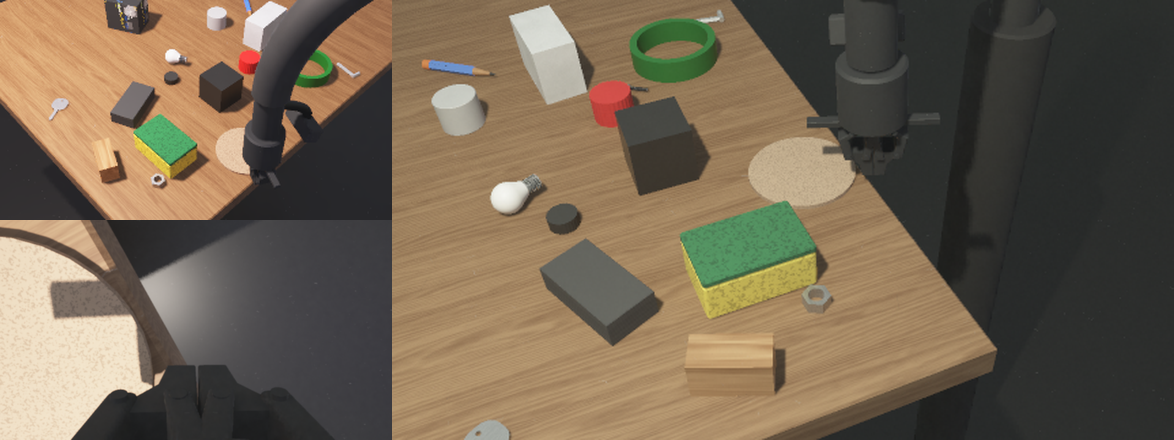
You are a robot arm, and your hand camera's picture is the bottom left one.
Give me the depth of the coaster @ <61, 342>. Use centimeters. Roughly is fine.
10 centimeters
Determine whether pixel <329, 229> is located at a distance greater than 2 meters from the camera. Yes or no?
no
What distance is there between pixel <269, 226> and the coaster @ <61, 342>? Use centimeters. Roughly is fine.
95 centimeters
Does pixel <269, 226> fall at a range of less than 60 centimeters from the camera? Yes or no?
no
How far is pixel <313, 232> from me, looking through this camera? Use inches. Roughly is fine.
38 inches
